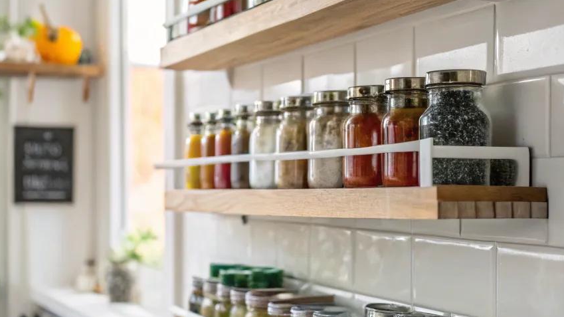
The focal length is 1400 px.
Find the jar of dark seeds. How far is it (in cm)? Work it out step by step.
Location: (456, 123)
Opposite edges: (452, 70), (462, 183)
Apparent size = sqrt((462 - 452)^2 + (183 - 70)^2) = 113 px
True size ≈ 9.7 cm
Depth = focal length * true size / apparent size = 1400 * 9.7 / 113 = 120.2 cm
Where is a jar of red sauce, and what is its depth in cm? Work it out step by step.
Location: (402, 129)
Opposite edges: (398, 187), (405, 78)
Apparent size = sqrt((405 - 398)^2 + (187 - 78)^2) = 109 px
True size ≈ 10.0 cm
Depth = focal length * true size / apparent size = 1400 * 10.0 / 109 = 128.4 cm
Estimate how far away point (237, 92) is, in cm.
182.3
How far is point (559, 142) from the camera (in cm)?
119.2
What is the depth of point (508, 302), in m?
1.25
